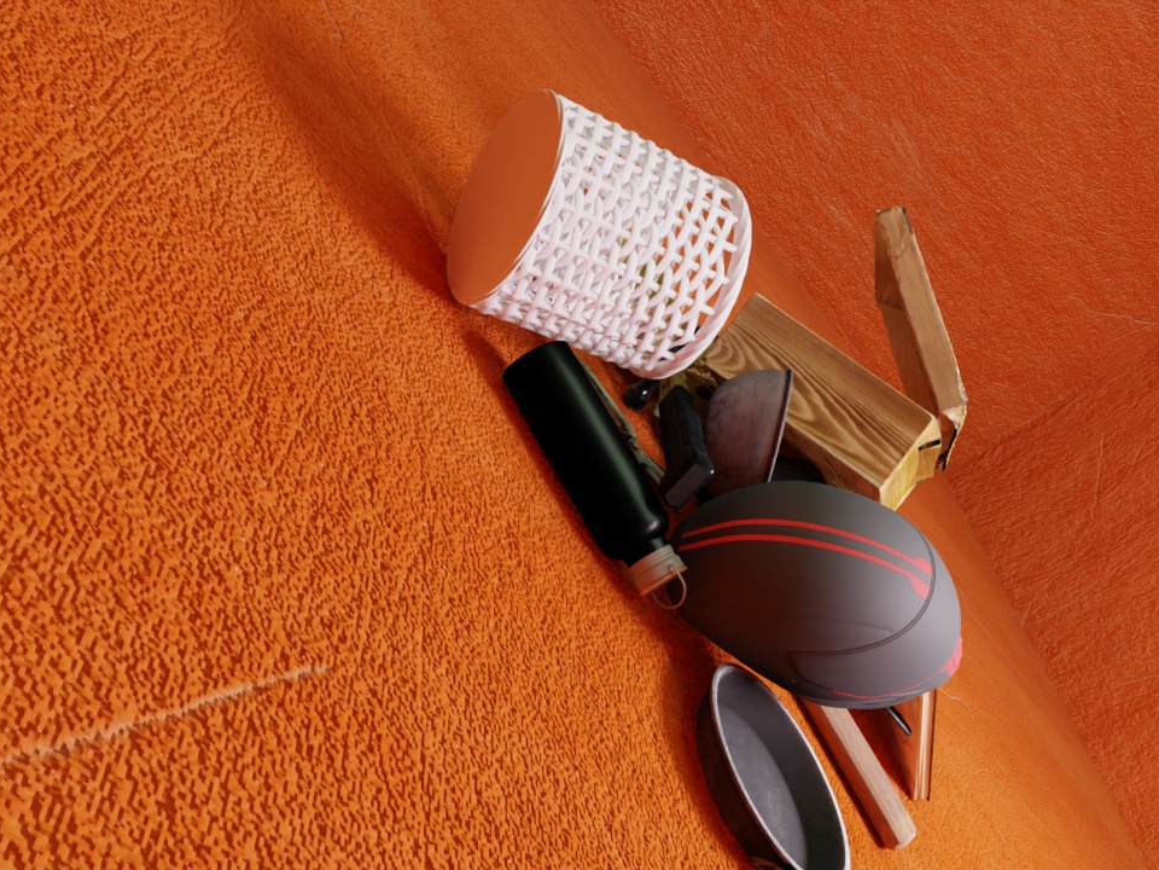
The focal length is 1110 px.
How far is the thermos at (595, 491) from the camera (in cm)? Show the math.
Opposite edges: (533, 349), (680, 606)
Physical span across the view ≈ 23.7 cm
Span in the image = √((680 − 533)² + (606 − 349)²) = 296 px
Depth = focal length × physical span ÷ span in the image = 1110 × 23.7 ÷ 296 = 88.9 cm
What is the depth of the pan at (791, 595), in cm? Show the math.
Opposite edges: (682, 605), (941, 605)
Physical span across the view ≈ 26.0 cm
Span in the image = 941 − 682 = 259 px
Depth = focal length × physical span ÷ span in the image = 1110 × 26.0 ÷ 259 = 111.4 cm
